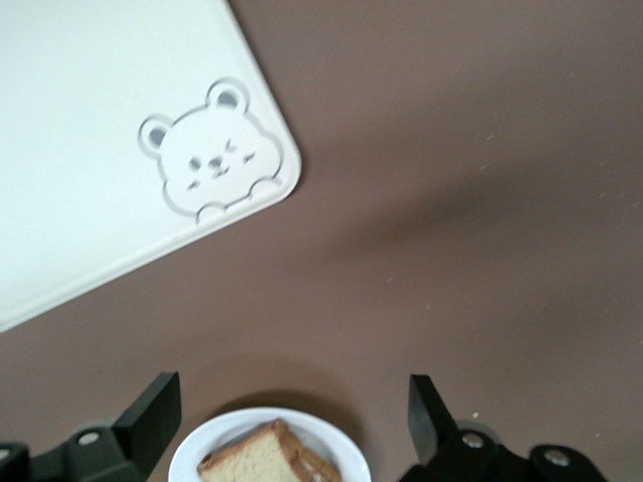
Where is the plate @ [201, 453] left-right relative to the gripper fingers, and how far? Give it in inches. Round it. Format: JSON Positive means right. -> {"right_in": -5}
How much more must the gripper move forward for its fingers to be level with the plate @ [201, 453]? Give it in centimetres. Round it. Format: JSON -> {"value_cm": 24}
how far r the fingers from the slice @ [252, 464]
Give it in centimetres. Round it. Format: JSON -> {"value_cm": 30}
